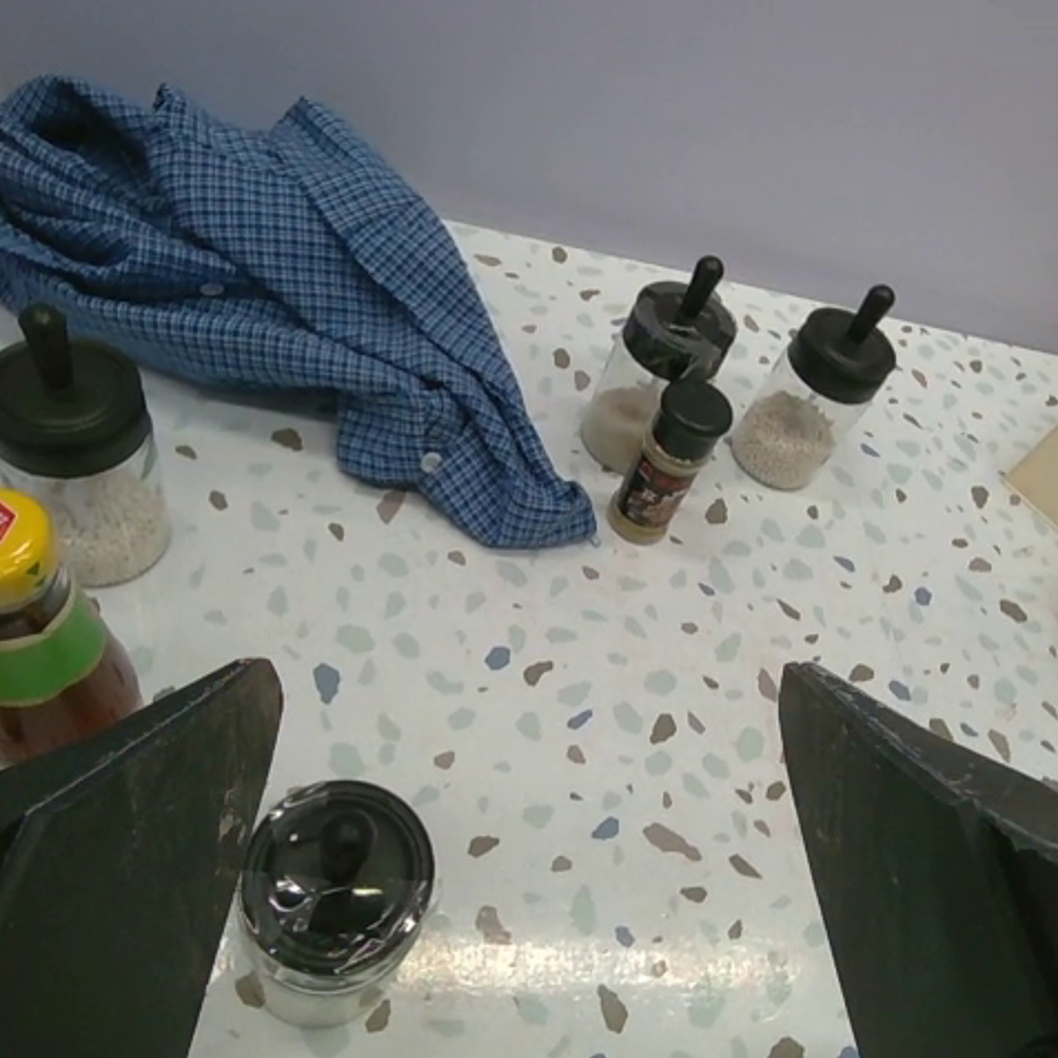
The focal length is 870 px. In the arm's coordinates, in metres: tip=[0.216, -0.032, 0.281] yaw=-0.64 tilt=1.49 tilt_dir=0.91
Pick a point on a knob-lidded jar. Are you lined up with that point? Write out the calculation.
Knob-lidded jar: at (63, 444)
Where the gripper would land if it went straight down: (415, 918)
Error right in the image ≈ -0.159 m
Error up in the image ≈ 0.168 m
Image right, in the arm's axes = (cos(yaw), sin(yaw)) = (cos(-0.64), sin(-0.64)) = (0.802, -0.597)
Image up, in the arm's axes = (-sin(yaw), cos(yaw)) = (0.597, 0.802)
Move = error right × image right + error up × image up = -0.159 × (0.802, -0.597) + 0.168 × (0.597, 0.802) = (-0.027, 0.230) m
New position = tip + move = (0.216, -0.032) + (-0.027, 0.230) = (0.189, 0.198) m
Distance to move = √((-0.027)² + 0.230²) = 0.232 m
Lined up (within 0.02 m)? 0.232 ≥ 0.02, so no
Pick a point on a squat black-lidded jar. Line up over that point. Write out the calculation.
Squat black-lidded jar: at (336, 899)
Where the gripper would land if it went straight down: (415, 918)
Error right in the image ≈ -0.026 m
Error up in the image ≈ 0.003 m
Image right, in the arm's axes = (cos(yaw), sin(yaw)) = (cos(-0.64), sin(-0.64)) = (0.802, -0.597)
Image up, in the arm's axes = (-sin(yaw), cos(yaw)) = (0.597, 0.802)
Move = error right × image right + error up × image up = -0.026 × (0.802, -0.597) + 0.003 × (0.597, 0.802) = (-0.019, 0.018) m
New position = tip + move = (0.216, -0.032) + (-0.019, 0.018) = (0.197, -0.014) m
Distance to move = √((-0.019)² + 0.018²) = 0.026 m
Lined up already (within 0.02 m)? 0.026 ≥ 0.02, so no
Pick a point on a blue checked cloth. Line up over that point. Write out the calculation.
Blue checked cloth: at (273, 267)
Where the gripper would land if it went straight down: (415, 918)
Error right in the image ≈ -0.114 m
Error up in the image ≈ 0.350 m
Image right, in the arm's axes = (cos(yaw), sin(yaw)) = (cos(-0.64), sin(-0.64)) = (0.802, -0.597)
Image up, in the arm's axes = (-sin(yaw), cos(yaw)) = (0.597, 0.802)
Move = error right × image right + error up × image up = -0.114 × (0.802, -0.597) + 0.350 × (0.597, 0.802) = (0.118, 0.349) m
New position = tip + move = (0.216, -0.032) + (0.118, 0.349) = (0.334, 0.317) m
Distance to move = √(0.118² + 0.349²) = 0.368 m
Lined up already (within 0.02 m)? 0.368 ≥ 0.02, so no
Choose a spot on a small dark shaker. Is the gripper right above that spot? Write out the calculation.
Small dark shaker: at (668, 455)
Where the gripper would land if it went straight down: (415, 918)
Error right in the image ≈ 0.114 m
Error up in the image ≈ 0.252 m
Image right, in the arm's axes = (cos(yaw), sin(yaw)) = (cos(-0.64), sin(-0.64)) = (0.802, -0.597)
Image up, in the arm's axes = (-sin(yaw), cos(yaw)) = (0.597, 0.802)
Move = error right × image right + error up × image up = 0.114 × (0.802, -0.597) + 0.252 × (0.597, 0.802) = (0.242, 0.134) m
New position = tip + move = (0.216, -0.032) + (0.242, 0.134) = (0.458, 0.102) m
Distance to move = √(0.242² + 0.134²) = 0.277 m
Lined up (within 0.02 m)? 0.277 ≥ 0.02, so no
